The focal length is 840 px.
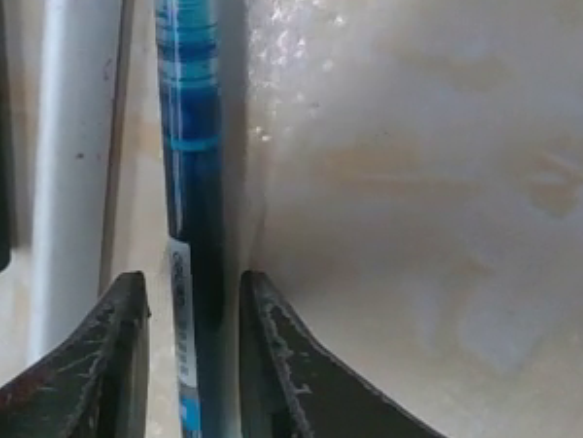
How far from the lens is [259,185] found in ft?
0.47

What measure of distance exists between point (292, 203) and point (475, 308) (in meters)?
0.03

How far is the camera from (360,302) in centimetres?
14.7

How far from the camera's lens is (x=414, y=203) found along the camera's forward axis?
0.14 metres

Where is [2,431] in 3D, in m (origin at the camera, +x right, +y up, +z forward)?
(-0.027, -0.020, 0.077)

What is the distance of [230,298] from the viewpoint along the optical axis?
6.08 inches

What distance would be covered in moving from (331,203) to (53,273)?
5.3 centimetres

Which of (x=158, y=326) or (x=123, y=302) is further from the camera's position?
(x=158, y=326)

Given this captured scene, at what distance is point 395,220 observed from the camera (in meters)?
0.14

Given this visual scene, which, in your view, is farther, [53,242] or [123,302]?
[53,242]

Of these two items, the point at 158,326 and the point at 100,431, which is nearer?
the point at 100,431

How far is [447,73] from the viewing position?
0.13 m

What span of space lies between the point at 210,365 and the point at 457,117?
0.06m

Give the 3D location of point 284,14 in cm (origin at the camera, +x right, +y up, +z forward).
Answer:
(-0.1, 3.2, 12.9)

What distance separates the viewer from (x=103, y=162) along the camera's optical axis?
0.14 meters

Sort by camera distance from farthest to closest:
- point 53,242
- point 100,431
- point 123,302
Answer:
point 53,242, point 123,302, point 100,431

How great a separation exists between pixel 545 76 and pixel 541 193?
18 mm

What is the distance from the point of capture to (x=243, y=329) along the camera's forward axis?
0.422 feet

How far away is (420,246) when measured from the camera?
0.14 m

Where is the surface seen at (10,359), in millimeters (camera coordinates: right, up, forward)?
(-61, -30, 180)

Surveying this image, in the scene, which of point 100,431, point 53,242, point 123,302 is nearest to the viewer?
point 100,431

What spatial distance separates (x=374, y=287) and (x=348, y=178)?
0.79 inches

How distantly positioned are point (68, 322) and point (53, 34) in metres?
0.06
